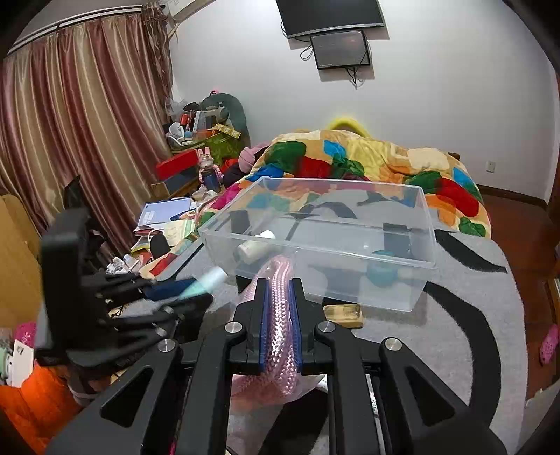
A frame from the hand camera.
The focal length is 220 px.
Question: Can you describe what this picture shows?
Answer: A black robotic gripper reaches over a bed with a gray and black cover, where a clear plastic bin sits near a crumpled pink and white item, with a colorful blanket, a cluttered corner and striped curtains behind.

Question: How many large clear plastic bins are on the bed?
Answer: There is one large clear plastic bin.

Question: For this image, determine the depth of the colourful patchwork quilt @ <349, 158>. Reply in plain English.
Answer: Seen from the camera, the colourful patchwork quilt @ <349, 158> lies at a depth of 781 mm.

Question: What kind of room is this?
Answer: A bedroom

